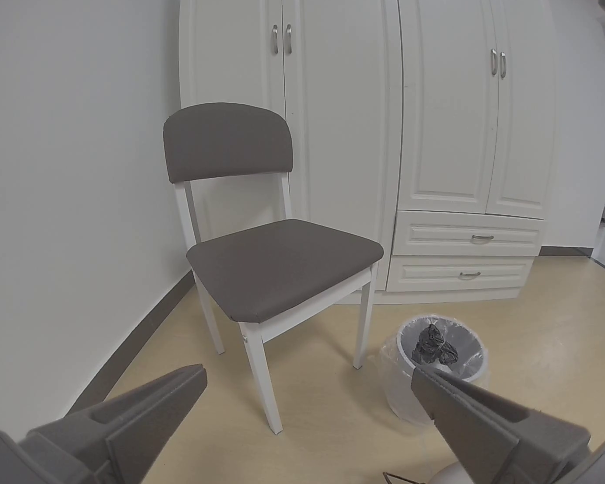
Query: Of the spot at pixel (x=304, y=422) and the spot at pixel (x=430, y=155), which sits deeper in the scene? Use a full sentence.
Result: Between the spot at pixel (x=304, y=422) and the spot at pixel (x=430, y=155), the greater distance from the camera belongs to the spot at pixel (x=430, y=155).
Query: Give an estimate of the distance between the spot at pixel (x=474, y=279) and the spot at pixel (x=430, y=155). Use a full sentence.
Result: Taking depth into account, the spot at pixel (x=474, y=279) and the spot at pixel (x=430, y=155) are 24.1 inches apart.
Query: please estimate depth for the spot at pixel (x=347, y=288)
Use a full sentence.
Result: Along the camera's viewing axis, the spot at pixel (x=347, y=288) is 19.1 inches out.
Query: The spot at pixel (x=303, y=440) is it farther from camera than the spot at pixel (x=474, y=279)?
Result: No.
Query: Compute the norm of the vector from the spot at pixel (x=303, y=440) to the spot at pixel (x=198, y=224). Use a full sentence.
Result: The spot at pixel (x=303, y=440) and the spot at pixel (x=198, y=224) are 33.5 inches apart.
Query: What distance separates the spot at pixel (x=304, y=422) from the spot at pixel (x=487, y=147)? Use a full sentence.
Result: A straight line from the spot at pixel (x=304, y=422) to the spot at pixel (x=487, y=147) would be 44.2 inches long.
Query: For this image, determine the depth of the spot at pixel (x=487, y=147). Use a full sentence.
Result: Seen from the camera, the spot at pixel (x=487, y=147) lies at a depth of 27.0 inches.
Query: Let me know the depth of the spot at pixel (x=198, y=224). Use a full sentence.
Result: The range from the camera to the spot at pixel (x=198, y=224) is 35.4 inches.
